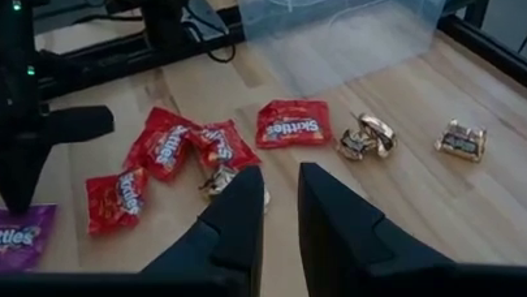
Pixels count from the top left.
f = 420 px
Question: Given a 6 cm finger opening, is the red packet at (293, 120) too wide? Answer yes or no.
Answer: yes

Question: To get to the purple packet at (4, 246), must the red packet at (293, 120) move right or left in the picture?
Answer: left

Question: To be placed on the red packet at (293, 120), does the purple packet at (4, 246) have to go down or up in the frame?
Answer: up

